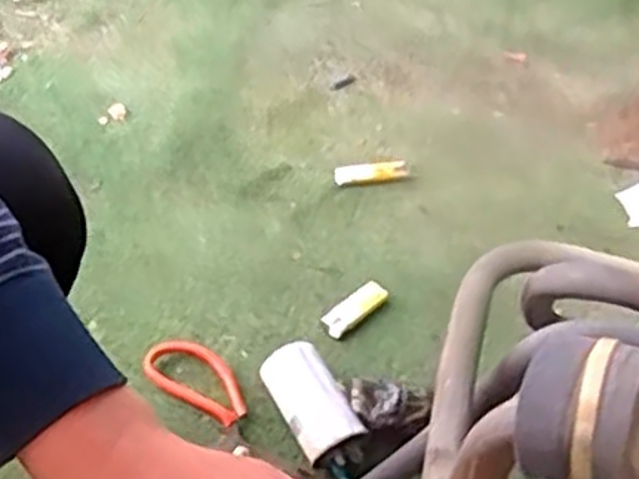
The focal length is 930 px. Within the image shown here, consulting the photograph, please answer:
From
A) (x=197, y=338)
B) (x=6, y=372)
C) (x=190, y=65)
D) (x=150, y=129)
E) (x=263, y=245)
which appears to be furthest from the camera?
(x=190, y=65)

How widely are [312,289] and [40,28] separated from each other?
0.584 m

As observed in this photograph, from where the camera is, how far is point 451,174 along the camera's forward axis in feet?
3.442

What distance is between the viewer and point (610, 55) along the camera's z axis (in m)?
1.282

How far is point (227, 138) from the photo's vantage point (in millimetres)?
1060

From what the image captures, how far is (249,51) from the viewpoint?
1.206 m

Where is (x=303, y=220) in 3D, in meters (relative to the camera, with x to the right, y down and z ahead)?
(-0.018, -0.020, 0.968)

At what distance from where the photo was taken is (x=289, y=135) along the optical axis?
1.082m

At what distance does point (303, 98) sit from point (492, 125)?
22.8cm

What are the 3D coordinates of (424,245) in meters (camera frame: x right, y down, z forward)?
(0.105, 0.006, 0.963)

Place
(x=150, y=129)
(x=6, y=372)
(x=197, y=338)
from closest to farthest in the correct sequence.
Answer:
1. (x=6, y=372)
2. (x=197, y=338)
3. (x=150, y=129)

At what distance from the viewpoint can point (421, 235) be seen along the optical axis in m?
0.975

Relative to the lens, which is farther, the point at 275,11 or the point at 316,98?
the point at 275,11

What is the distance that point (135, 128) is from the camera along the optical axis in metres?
1.055

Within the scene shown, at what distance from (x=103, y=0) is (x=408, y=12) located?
41.7 cm

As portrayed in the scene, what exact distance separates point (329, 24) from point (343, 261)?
1.518ft

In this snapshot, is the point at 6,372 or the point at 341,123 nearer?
the point at 6,372

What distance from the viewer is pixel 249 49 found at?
1.209 m

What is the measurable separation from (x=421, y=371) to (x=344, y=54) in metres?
0.525

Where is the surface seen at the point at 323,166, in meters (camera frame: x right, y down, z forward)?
(0.003, -0.080, 1.039)

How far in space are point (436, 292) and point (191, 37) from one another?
50.9 centimetres

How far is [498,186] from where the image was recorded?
3.432 feet
